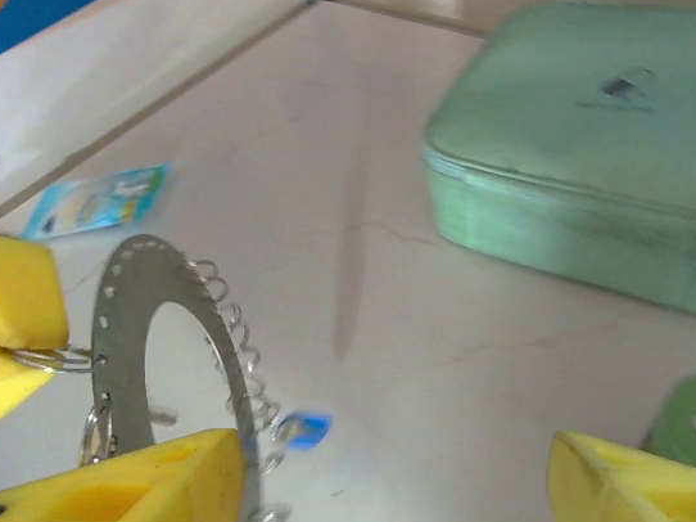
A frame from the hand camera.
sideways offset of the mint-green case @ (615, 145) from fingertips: 5.7 in right
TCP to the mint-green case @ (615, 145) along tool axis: 10.3 in
